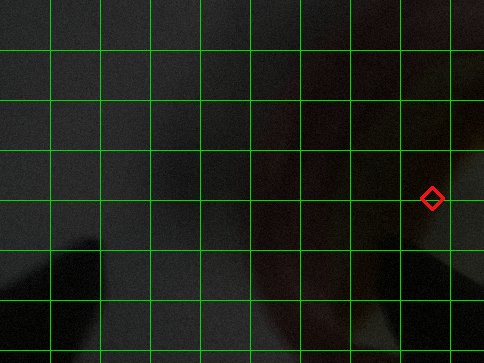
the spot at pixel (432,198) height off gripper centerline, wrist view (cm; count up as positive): 1.1
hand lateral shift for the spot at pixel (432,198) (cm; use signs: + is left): -7.1
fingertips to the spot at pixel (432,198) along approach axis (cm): 2.5
